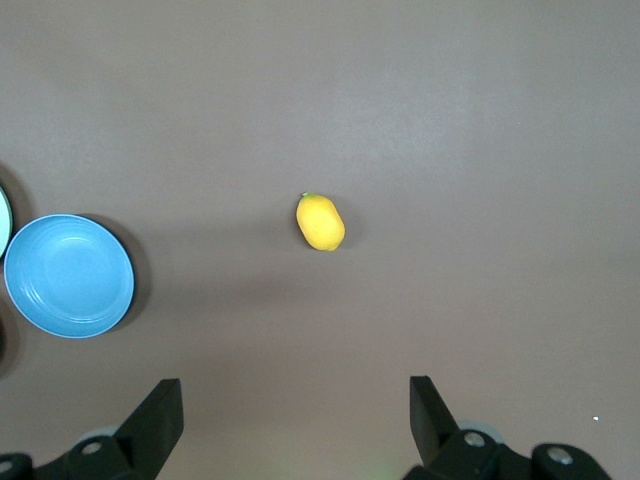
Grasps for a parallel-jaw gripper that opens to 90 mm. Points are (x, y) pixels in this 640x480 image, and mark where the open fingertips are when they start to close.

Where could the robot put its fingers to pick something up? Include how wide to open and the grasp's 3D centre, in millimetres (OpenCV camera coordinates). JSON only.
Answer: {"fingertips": [[296, 233], [343, 209]], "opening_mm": 79, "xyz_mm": [-3, -30, 577]}

